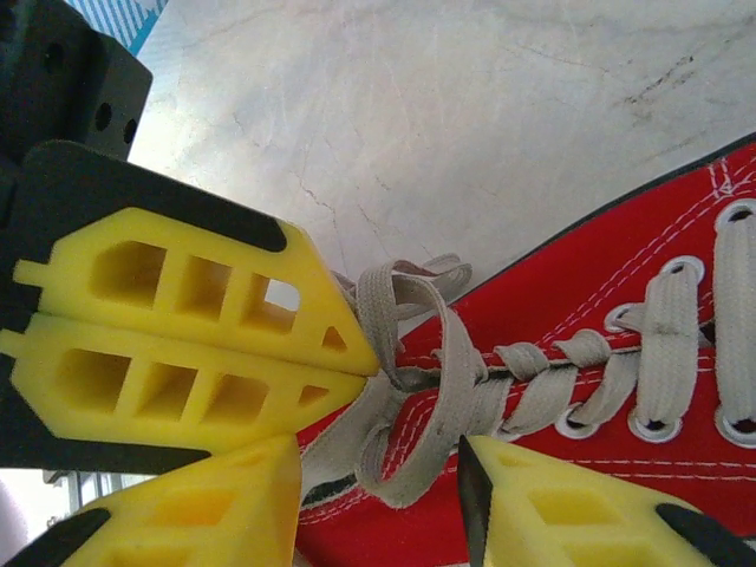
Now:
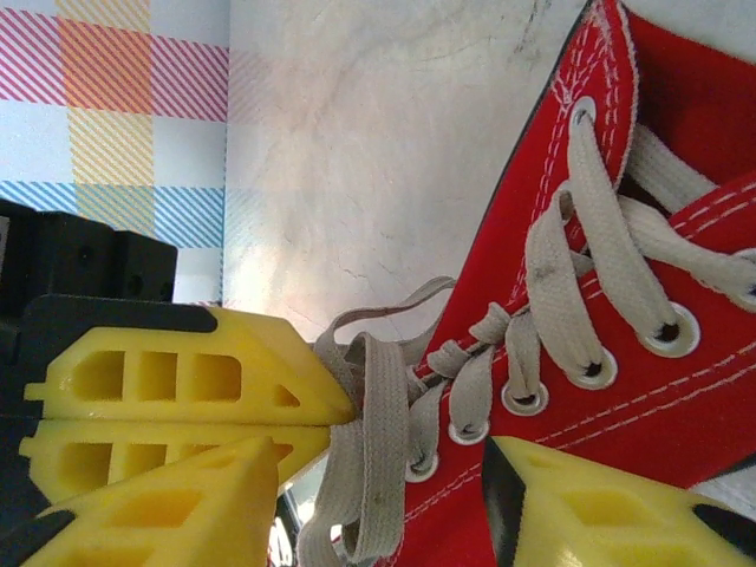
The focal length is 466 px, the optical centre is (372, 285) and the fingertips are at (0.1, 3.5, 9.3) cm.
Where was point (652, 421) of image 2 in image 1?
[684, 484]
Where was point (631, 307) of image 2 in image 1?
[735, 396]
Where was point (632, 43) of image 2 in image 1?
out of view
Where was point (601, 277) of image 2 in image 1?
[720, 359]
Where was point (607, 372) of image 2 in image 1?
[667, 432]
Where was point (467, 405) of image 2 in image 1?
[535, 412]
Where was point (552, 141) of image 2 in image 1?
[686, 214]
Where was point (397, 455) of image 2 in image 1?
[458, 430]
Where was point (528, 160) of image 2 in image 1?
[643, 214]
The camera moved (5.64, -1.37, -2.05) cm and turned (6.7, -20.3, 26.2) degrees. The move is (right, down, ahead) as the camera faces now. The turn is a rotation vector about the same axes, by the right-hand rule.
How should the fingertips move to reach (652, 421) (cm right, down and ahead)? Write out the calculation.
In image 1: (684, 484)
Lens distortion: small
Without the rotation = (684, 484) rotated by (-6.7, 20.3, -26.2) degrees = (1164, 365)
Parallax in x = 1164 - 652 = 512 px
Pixels from centre = 1164 - 372 = 792 px
Depth = (focal length * move right - pixels from centre * move ahead) / parallax = (466 * 5.64 - 792 * (-2.05)) / 512 = (2628.24 - (-1623.6)) / 512 = 4251.84 / 512 = 8.3 cm
Right of the camera = (x - centre x) * depth / focal length = (652 - 372) * 8.3 / 466 = 5.0 cm
Down from the camera = (y - centre y) * depth / focal length = (421 - 285) * 8.3 / 466 = 2.4 cm
From the fingertips = (right, down, depth) - fingertips = (5.0, 2.4, 8.3) - (0.1, 3.5, 9.3) = (4.9, -1.1, -1.0) cm
Between the fingers? maybe
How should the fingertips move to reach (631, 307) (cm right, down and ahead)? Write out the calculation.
In image 1: (735, 396)
Lens distortion: small
Without the rotation = (735, 396) rotated by (-6.7, 20.3, -26.2) degrees = (1171, 208)
Parallax in x = 1171 - 631 = 540 px
Pixels from centre = 1171 - 372 = 799 px
Depth = (focal length * move right - pixels from centre * move ahead) / parallax = (466 * 5.64 - 799 * (-2.05)) / 540 = (2628.24 - (-1637.95)) / 540 = 4266.19 / 540 = 7.9 cm
Right of the camera = (x - centre x) * depth / focal length = (631 - 372) * 7.9 / 466 = 4.4 cm
Down from the camera = (y - centre y) * depth / focal length = (307 - 285) * 7.9 / 466 = 0.4 cm
From the fingertips = (right, down, depth) - fingertips = (4.4, 0.4, 7.9) - (0.1, 3.5, 9.3) = (4.3, -3.1, -1.4) cm
Between the fingers? no
